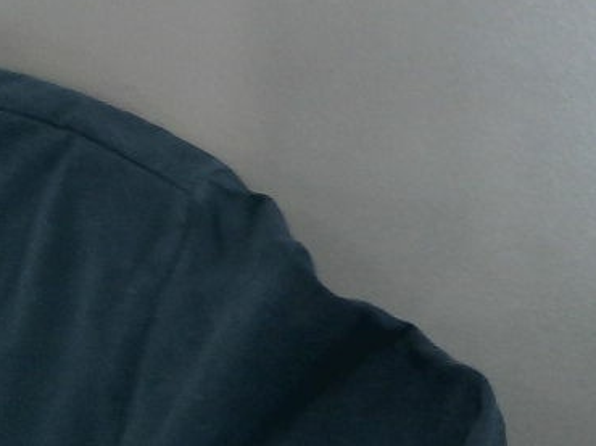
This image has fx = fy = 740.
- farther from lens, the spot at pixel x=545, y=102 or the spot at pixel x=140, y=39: The spot at pixel x=140, y=39
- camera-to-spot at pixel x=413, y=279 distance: 25.5 centimeters
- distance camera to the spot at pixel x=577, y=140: 25.5 centimeters
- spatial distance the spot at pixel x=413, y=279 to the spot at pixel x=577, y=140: 7.7 centimeters
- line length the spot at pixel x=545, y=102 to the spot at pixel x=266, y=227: 11.1 centimeters
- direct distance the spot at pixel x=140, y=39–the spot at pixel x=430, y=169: 14.0 centimeters
